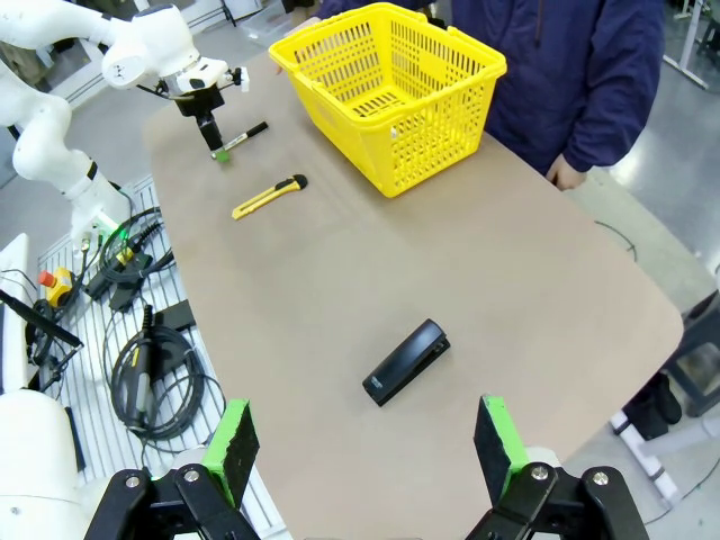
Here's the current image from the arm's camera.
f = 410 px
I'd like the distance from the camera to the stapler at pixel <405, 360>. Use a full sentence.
The stapler at pixel <405, 360> sits 460mm from the camera.
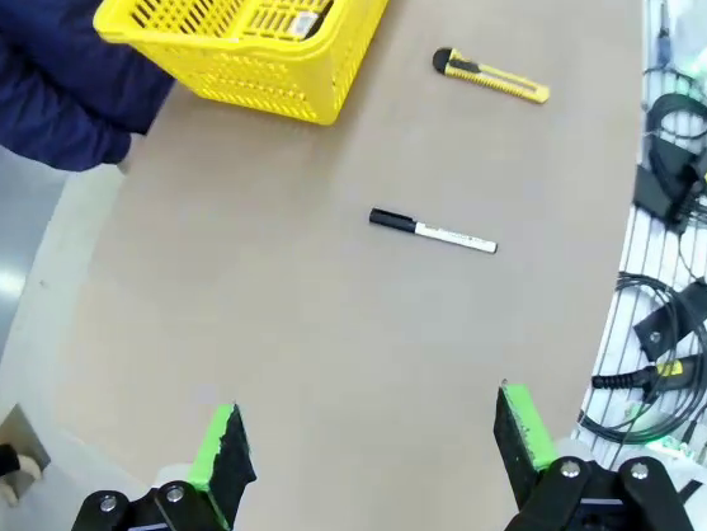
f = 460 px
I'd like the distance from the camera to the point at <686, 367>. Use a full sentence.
The point at <686, 367> sits 516mm from the camera.
